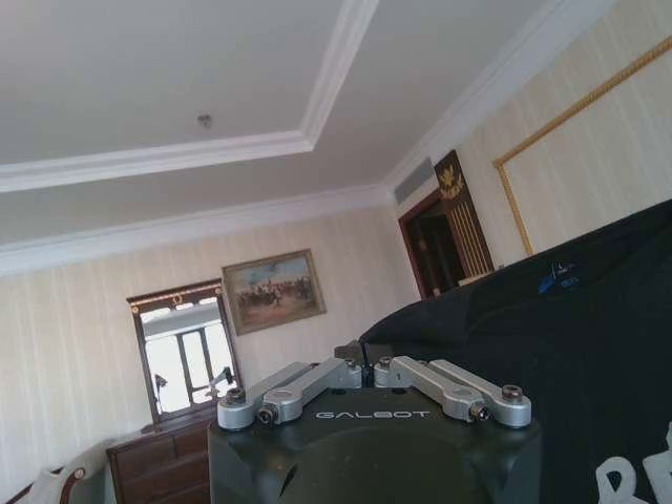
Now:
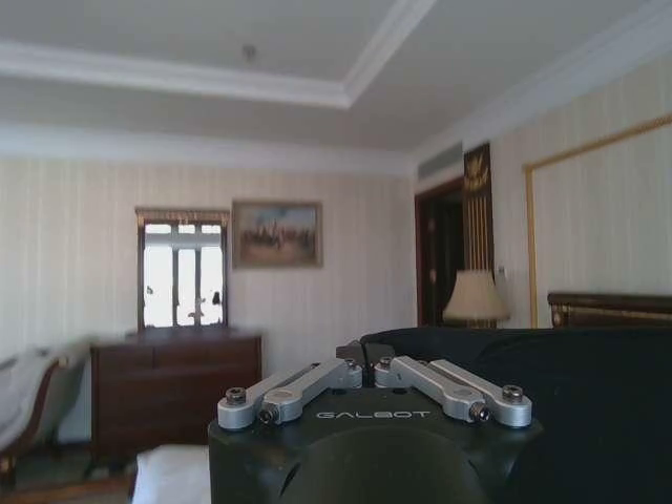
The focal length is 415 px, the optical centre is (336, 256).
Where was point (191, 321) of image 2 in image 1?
[208, 399]
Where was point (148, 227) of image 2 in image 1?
[145, 316]
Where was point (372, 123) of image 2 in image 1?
[338, 160]
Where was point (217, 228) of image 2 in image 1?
[214, 299]
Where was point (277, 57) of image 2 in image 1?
[232, 119]
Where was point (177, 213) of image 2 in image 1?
[170, 294]
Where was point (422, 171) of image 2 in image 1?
[400, 194]
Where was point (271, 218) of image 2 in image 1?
[263, 276]
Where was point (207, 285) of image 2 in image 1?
[217, 362]
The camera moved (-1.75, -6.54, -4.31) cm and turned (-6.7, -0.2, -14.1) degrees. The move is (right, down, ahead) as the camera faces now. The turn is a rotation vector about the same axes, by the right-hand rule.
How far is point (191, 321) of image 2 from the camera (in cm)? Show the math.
In image 1: (208, 399)
Lens distortion: small
Without the rotation = (208, 399) rotated by (6.7, 0.2, 14.1) degrees = (189, 313)
Disparity in y = 313 − 321 = -8 px, too small to triangulate
Depth ≈ 332.7 cm
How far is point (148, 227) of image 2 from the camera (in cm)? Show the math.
In image 1: (145, 316)
Lens distortion: small
Without the rotation = (145, 316) rotated by (6.7, 0.2, 14.1) degrees = (144, 220)
Disparity in y = 220 − 227 = -7 px, too small to triangulate
Depth ≈ 325.4 cm
